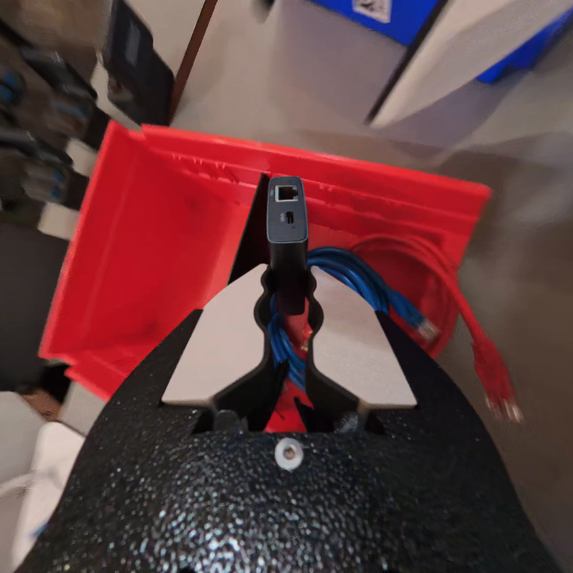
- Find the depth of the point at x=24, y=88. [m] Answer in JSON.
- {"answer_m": 1.623}
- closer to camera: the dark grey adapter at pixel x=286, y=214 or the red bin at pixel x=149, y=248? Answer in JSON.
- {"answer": "dark grey adapter"}
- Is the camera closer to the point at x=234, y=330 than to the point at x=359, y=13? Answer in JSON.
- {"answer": true}
